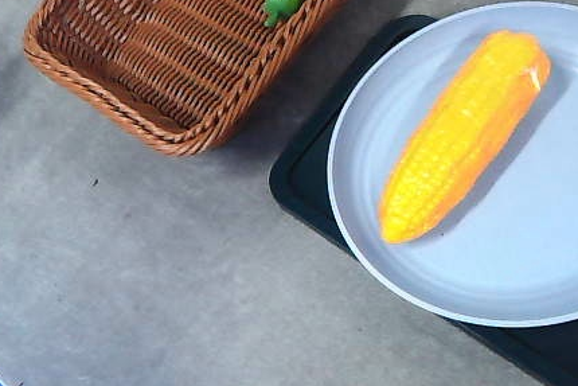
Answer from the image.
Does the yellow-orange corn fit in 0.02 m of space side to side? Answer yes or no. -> No
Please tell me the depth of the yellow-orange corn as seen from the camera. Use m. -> 0.328 m
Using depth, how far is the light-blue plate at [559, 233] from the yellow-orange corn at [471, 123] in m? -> 0.079 m
